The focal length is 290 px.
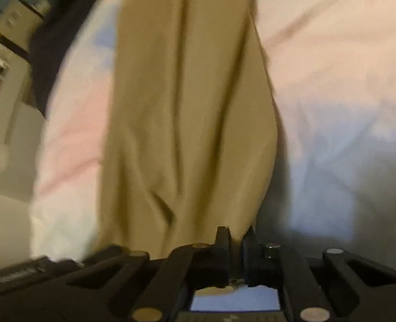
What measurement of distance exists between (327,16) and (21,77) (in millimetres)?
1472

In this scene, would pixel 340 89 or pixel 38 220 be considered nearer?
pixel 340 89

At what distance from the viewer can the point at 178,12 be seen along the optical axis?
0.893 feet

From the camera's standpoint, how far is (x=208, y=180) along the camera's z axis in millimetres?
170

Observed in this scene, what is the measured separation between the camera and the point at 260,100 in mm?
186

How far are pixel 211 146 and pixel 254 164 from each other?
0.101 feet

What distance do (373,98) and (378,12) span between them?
0.234 ft

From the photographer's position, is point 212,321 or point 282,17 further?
point 282,17

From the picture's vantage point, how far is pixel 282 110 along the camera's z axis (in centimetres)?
18.6

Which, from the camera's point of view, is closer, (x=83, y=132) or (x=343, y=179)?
(x=343, y=179)

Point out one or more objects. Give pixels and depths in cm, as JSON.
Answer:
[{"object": "sheet", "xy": [381, 41], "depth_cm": 14.4}]

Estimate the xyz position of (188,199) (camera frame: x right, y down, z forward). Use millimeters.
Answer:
(-6, 23, 167)

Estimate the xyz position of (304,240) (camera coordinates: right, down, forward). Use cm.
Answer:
(6.1, 4.7, 15.4)

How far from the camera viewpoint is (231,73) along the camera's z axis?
20.5cm

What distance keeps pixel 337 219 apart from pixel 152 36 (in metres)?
0.27

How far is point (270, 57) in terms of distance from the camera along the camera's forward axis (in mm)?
205

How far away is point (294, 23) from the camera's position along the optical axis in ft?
0.65

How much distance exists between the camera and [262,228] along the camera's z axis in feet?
0.56
